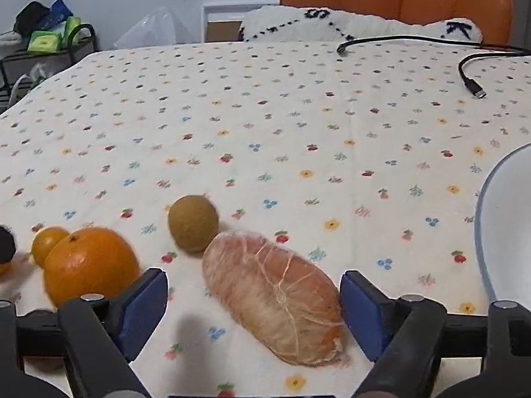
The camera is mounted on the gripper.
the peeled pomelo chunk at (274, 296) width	0.037 m
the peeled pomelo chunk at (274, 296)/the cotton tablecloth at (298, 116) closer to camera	The peeled pomelo chunk
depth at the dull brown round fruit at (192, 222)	0.200 m
